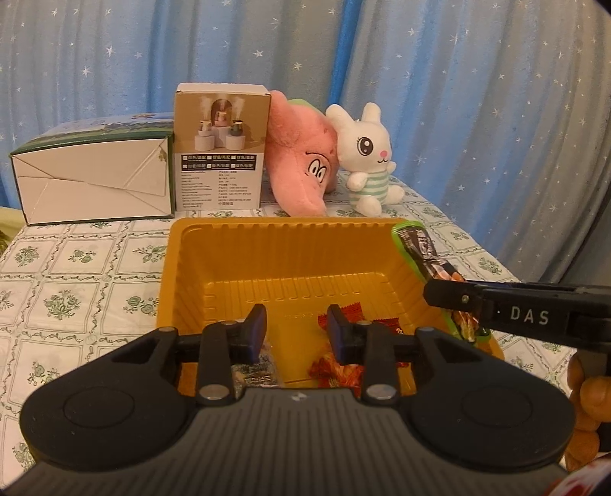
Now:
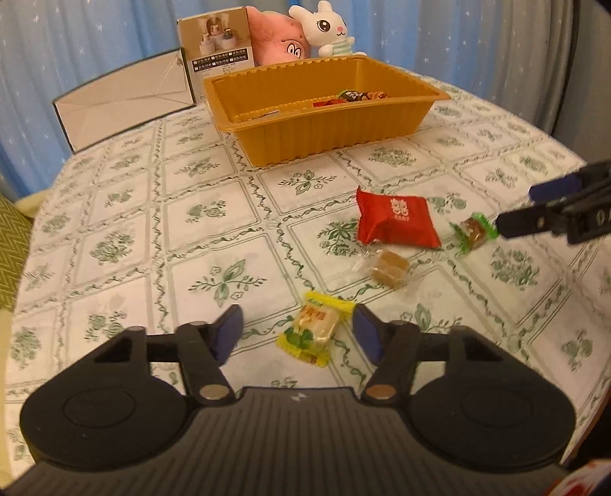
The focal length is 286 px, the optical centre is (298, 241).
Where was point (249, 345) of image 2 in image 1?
out of view
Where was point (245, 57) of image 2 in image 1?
[252, 167]
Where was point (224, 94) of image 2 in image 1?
[196, 248]
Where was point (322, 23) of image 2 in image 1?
[363, 142]
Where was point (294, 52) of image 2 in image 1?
[317, 172]
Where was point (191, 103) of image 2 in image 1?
[168, 213]
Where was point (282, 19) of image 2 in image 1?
[315, 118]
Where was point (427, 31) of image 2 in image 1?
[472, 155]
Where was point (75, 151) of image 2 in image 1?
[29, 223]
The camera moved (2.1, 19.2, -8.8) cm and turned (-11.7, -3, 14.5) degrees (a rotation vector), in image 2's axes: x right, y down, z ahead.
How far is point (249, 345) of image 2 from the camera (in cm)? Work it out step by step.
Same point in image 1: out of view, so can't triangulate
Depth by eye ≈ 16.2 cm
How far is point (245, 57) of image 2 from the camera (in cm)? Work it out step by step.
Same point in image 1: (252, 167)
Lens distortion: too large to triangulate
Depth by eye ≈ 47.7 cm
